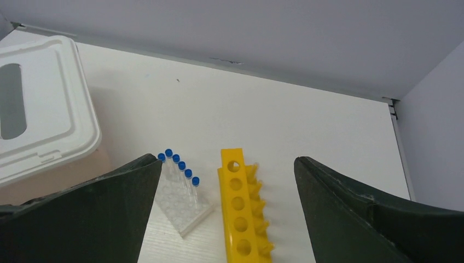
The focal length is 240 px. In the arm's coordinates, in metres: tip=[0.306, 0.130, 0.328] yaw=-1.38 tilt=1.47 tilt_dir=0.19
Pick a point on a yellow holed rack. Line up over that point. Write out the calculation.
Yellow holed rack: pixel (248, 246)
Going straight down, the gripper lands at: (215, 243)
Offset right in the picture ≈ 0.047 m
Offset up in the picture ≈ -0.016 m
Picture right, in the arm's axes = (cos(yaw), sin(yaw)) = (cos(-1.38), sin(-1.38)) = (0.190, -0.982)
Picture up, in the arm's axes = (-sin(yaw), cos(yaw)) = (0.982, 0.190)
Move = offset right × picture right + offset up × picture up = 0.047 × (0.190, -0.982) + (-0.016) × (0.982, 0.190) = (-0.007, -0.049) m
Target = tip + move = (0.306, 0.130) + (-0.007, -0.049) = (0.299, 0.081) m
Length of the move = √((-0.007)² + (-0.049)²) = 0.049 m
Lined up before the move (within 0.02 m)? 0.049 ≥ 0.02, so no
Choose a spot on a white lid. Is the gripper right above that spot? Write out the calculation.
White lid: pixel (60, 137)
Going straight down, the gripper lands at: (215, 243)
Offset right in the picture ≈ -0.232 m
Offset up in the picture ≈ 0.111 m
Picture right, in the arm's axes = (cos(yaw), sin(yaw)) = (cos(-1.38), sin(-1.38)) = (0.190, -0.982)
Picture up, in the arm's axes = (-sin(yaw), cos(yaw)) = (0.982, 0.190)
Move = offset right × picture right + offset up × picture up = -0.232 × (0.190, -0.982) + 0.111 × (0.982, 0.190) = (0.065, 0.249) m
Target = tip + move = (0.306, 0.130) + (0.065, 0.249) = (0.371, 0.379) m
Length of the move = √(0.065² + 0.249²) = 0.257 m
Lined up (within 0.02 m)? 0.257 ≥ 0.02, so no
